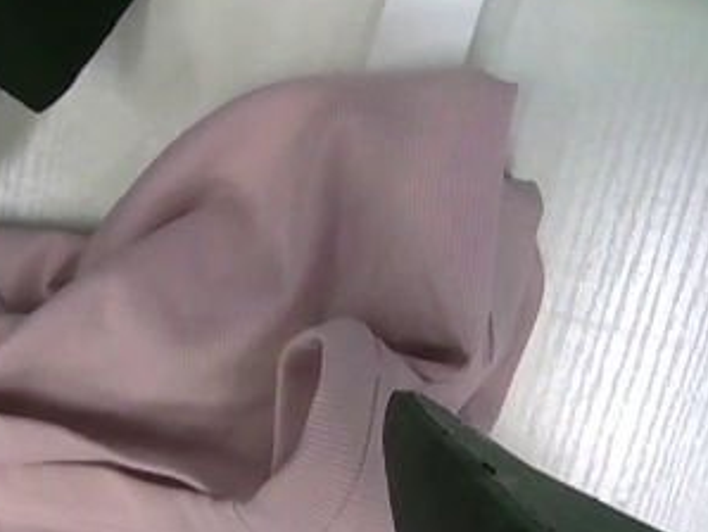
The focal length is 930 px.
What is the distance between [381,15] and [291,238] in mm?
77

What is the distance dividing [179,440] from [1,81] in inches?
4.99

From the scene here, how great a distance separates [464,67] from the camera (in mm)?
300

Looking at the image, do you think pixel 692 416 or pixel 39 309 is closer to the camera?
pixel 39 309

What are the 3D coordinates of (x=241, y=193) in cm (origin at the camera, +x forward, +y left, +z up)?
(30.2, 3.7, 2.3)

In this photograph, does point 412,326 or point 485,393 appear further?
point 485,393

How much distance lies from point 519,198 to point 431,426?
16.4cm

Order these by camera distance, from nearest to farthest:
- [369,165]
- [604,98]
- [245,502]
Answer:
[245,502] → [369,165] → [604,98]

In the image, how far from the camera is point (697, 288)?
320 millimetres

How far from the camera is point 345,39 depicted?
31.8 centimetres

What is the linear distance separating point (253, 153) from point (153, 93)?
2.17 inches

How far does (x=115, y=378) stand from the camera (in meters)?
0.286

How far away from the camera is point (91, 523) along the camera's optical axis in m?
0.305

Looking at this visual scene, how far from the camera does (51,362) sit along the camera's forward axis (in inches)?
11.11

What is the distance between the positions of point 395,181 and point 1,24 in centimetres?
12.7

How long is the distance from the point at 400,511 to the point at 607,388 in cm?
20.2

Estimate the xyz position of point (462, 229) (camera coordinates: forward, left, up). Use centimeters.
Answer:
(26.6, -2.9, 1.0)

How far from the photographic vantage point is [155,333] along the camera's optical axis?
0.927ft

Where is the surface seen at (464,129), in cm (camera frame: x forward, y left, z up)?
(27.0, -3.0, 3.8)

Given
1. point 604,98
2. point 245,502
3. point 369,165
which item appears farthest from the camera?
point 604,98

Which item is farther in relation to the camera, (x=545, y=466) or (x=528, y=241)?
(x=545, y=466)

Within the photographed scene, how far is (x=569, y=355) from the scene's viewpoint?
0.327m

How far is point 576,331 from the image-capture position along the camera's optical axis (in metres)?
0.325
